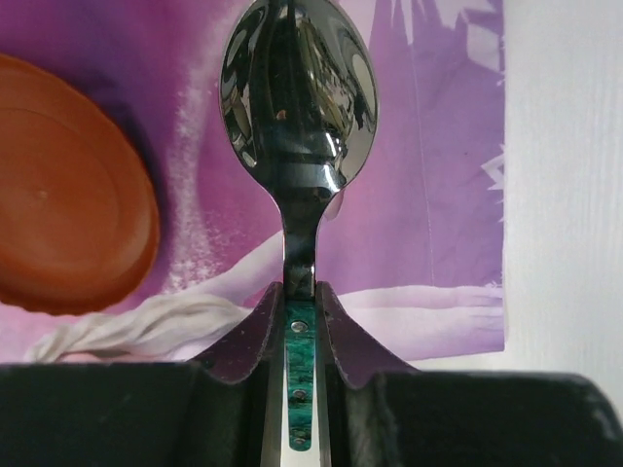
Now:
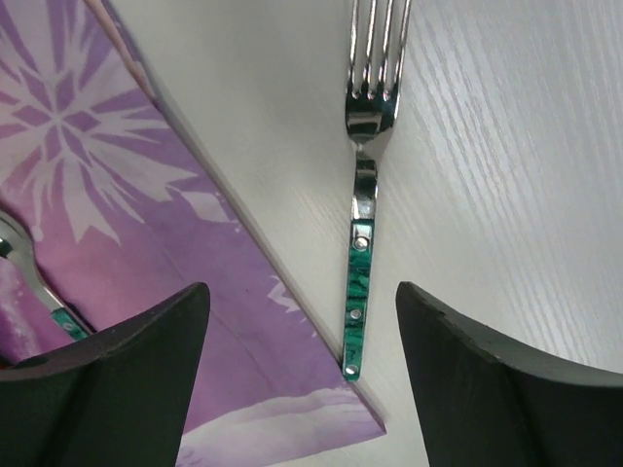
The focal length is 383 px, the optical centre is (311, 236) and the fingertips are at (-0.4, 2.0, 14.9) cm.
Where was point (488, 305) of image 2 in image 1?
out of view
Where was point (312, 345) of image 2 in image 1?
[492, 232]
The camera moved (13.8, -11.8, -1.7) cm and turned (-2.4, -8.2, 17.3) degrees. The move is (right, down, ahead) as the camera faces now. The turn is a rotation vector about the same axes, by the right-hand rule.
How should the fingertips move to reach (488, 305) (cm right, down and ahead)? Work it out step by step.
In image 1: out of view, so can't triangulate
Depth by eye ~ 21.5 cm
Right of the camera = (x - centre x) * depth / focal length = (488 - 311) * 21.5 / 383 = 9.9 cm
Down from the camera = (y - centre y) * depth / focal length = (305 - 236) * 21.5 / 383 = 3.9 cm
From the fingertips = (right, down, depth) - fingertips = (9.9, 3.9, 21.5) - (-0.4, 2.0, 14.9) = (10.3, 1.9, 6.6) cm
Between the fingers? no
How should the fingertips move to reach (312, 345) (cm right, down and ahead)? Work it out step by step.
In image 1: (492, 232)
Lens distortion: small
Corrected for the turn = (492, 232) rotated by (2.4, 8.2, -17.3) degrees = (552, 148)
Disparity in x = 552 - 312 = 240 px
Pixels from centre = 552 - 311 = 241 px
Depth = (focal length * move right - pixels from centre * move ahead) / disparity = (383 * 13.8 - 241 * (-1.7)) / 240 = (5285.4 - (-409.7)) / 240 = 5695.1 / 240 = 23.7 cm
Right of the camera = (x - centre x) * depth / focal length = (312 - 311) * 23.7 / 383 = 0.1 cm
Down from the camera = (y - centre y) * depth / focal length = (345 - 236) * 23.7 / 383 = 6.7 cm
From the fingertips = (right, down, depth) - fingertips = (0.1, 6.7, 23.7) - (-0.4, 2.0, 14.9) = (0.5, 4.7, 8.8) cm
Between the fingers? no
